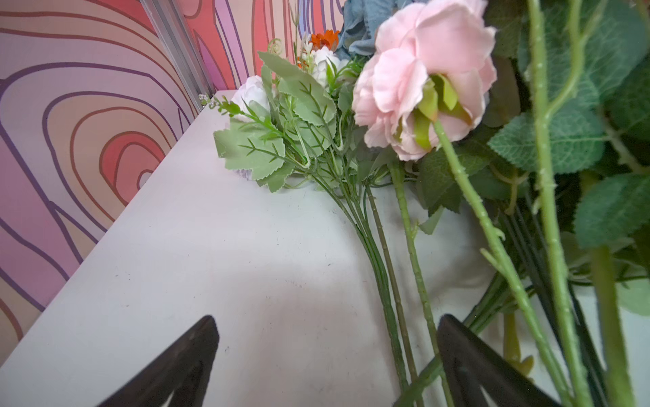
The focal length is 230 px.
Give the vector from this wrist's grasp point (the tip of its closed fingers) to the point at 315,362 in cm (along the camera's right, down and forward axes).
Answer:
(-0.7, 4.7, 5.3)

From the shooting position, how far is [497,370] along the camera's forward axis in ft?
0.208

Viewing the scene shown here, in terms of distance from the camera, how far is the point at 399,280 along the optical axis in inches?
6.82

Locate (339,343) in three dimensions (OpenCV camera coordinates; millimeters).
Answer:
(8, 90, 152)

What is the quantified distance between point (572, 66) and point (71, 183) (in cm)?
41.7

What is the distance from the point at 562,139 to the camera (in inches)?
3.91

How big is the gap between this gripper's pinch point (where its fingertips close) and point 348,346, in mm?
70

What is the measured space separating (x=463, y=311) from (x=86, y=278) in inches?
12.14

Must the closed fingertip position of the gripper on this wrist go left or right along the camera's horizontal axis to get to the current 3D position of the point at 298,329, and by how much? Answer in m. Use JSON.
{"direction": "left", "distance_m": 0.020}

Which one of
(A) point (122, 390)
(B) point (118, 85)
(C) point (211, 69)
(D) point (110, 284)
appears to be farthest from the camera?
(C) point (211, 69)

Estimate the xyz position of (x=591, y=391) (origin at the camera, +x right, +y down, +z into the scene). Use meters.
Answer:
(0.118, 0.080, 0.101)

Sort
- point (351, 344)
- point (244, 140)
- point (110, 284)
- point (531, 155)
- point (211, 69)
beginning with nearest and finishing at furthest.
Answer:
point (531, 155), point (351, 344), point (244, 140), point (110, 284), point (211, 69)

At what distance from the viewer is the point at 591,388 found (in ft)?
0.332

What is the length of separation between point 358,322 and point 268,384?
0.067 meters

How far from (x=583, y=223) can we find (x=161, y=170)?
371 millimetres

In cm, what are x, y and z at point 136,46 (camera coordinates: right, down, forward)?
(-26.8, -20.1, 31.8)

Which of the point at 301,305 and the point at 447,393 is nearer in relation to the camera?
the point at 447,393

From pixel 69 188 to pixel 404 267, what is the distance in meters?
0.357

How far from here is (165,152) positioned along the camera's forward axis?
1.208 feet

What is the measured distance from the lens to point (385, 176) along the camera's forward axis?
0.217m

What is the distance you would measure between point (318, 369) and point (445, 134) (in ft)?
0.494

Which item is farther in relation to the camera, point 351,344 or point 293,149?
point 293,149

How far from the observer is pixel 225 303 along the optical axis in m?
0.175

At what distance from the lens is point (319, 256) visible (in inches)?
7.55

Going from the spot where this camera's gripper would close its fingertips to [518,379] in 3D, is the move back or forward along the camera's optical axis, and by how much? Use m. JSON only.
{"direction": "back", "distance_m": 0.033}

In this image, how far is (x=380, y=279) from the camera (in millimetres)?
157

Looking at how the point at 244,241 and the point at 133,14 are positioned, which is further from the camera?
the point at 133,14
